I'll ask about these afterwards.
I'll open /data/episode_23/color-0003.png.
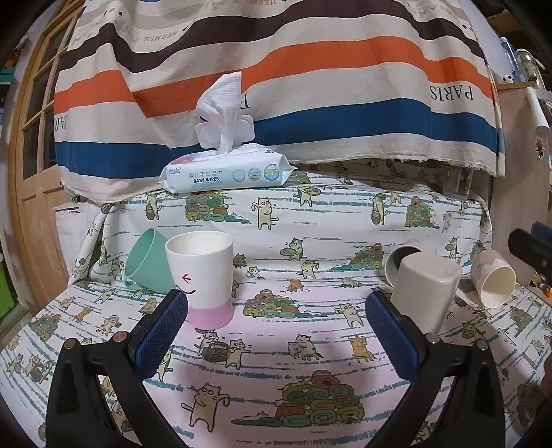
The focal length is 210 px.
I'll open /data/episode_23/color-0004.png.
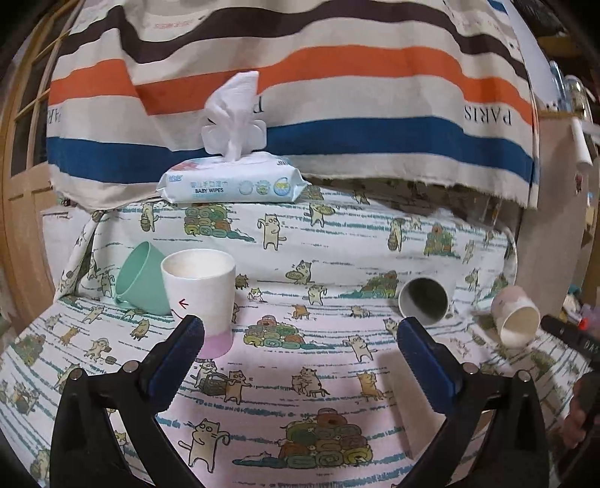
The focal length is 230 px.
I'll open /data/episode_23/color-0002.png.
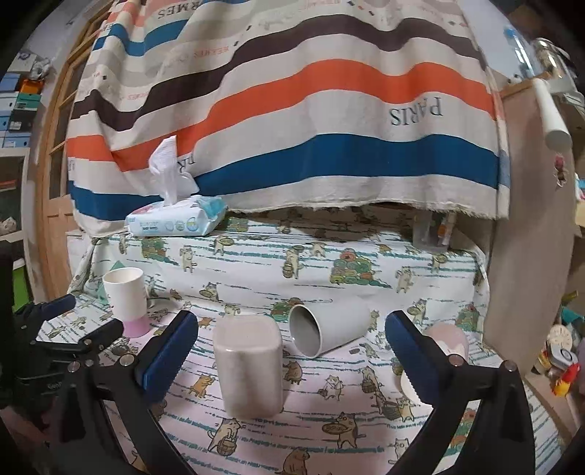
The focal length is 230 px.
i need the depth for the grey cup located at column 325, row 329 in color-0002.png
0.280 metres
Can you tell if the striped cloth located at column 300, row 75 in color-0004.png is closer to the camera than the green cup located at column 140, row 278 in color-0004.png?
no
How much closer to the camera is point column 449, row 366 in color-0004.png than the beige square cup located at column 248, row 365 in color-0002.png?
0.111 metres
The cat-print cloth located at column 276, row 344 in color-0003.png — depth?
0.213 metres
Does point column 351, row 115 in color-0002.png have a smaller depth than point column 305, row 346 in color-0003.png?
no
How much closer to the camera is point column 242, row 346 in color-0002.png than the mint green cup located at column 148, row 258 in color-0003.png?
0.082 metres
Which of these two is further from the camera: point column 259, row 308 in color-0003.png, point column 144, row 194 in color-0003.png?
point column 144, row 194 in color-0003.png
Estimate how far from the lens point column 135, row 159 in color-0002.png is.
0.405 metres
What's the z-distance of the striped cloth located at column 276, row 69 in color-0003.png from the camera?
0.312 metres
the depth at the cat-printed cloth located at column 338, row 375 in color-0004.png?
0.221 metres
